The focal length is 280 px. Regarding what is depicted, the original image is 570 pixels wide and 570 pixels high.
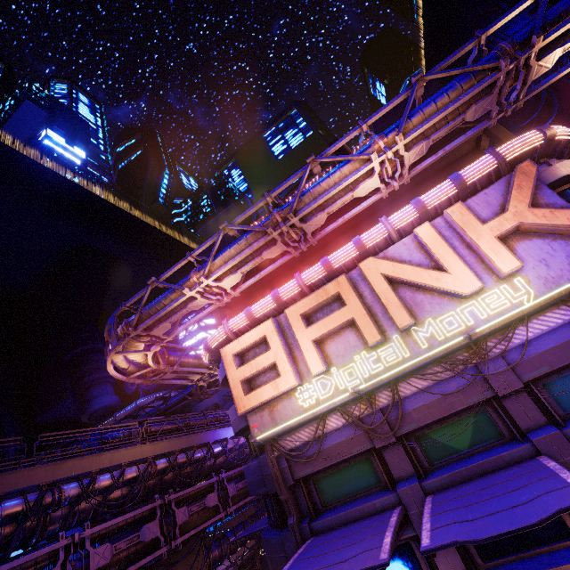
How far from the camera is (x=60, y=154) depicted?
6600 cm

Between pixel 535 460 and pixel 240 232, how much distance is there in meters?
18.8

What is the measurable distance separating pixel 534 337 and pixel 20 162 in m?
75.3

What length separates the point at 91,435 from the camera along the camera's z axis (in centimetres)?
2406

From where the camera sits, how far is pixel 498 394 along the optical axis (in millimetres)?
10375

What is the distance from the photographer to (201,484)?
1962 centimetres

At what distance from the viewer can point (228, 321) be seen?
1622 cm

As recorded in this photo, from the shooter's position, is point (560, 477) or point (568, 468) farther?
point (568, 468)

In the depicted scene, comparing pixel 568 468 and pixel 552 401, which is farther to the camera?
pixel 552 401

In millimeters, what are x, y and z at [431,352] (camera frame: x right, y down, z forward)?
(5366, 2463, 10438)

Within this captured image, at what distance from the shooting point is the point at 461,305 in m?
10.9

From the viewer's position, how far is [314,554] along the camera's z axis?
9531mm

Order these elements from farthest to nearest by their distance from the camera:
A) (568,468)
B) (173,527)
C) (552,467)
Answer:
(173,527), (568,468), (552,467)

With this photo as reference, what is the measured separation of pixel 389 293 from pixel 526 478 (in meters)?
6.74

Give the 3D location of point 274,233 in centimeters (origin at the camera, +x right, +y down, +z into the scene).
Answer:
(-45, -223, 1243)

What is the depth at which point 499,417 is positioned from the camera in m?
10.7

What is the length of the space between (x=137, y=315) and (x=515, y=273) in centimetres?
1670

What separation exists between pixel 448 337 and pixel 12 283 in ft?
275

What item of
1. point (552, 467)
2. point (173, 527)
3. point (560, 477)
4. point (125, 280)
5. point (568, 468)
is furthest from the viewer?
point (125, 280)

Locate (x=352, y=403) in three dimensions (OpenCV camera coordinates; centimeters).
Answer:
(292, 516, 1238)

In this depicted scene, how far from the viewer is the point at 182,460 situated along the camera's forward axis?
18469 mm

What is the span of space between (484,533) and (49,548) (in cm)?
1635

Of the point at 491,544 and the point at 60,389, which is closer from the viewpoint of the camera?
the point at 491,544
